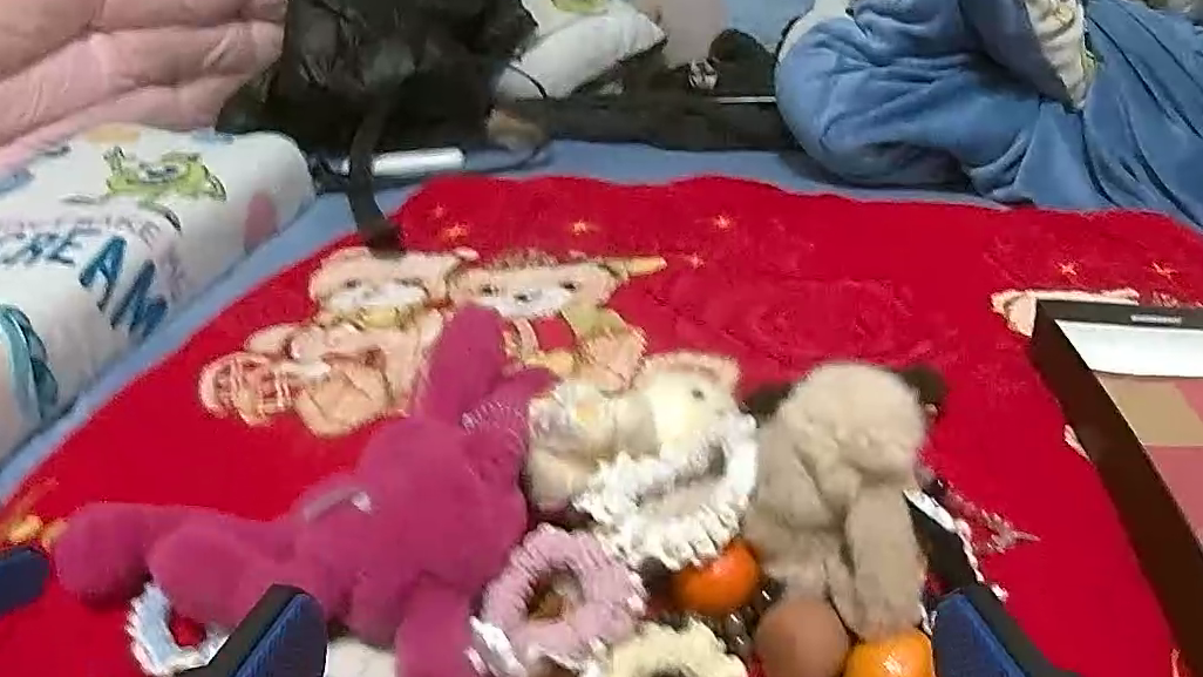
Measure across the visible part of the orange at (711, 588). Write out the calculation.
Physical size ~ 3.3 cm
Endpoints: (680, 605), (758, 564)
Size in pixels = sqrt((758 - 680)**2 + (605 - 564)**2) = 88 px
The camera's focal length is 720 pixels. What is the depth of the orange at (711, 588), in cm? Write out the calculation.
Distance from the camera = focal length * physical size / size in pixels = 720 * 3.3 / 88 = 27.0 cm
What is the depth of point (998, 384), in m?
0.412
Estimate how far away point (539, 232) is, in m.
0.656
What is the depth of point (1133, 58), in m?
0.702
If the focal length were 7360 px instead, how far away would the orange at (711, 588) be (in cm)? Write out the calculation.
Distance from the camera = focal length * physical size / size in pixels = 7360 * 3.3 / 88 = 276.0 cm
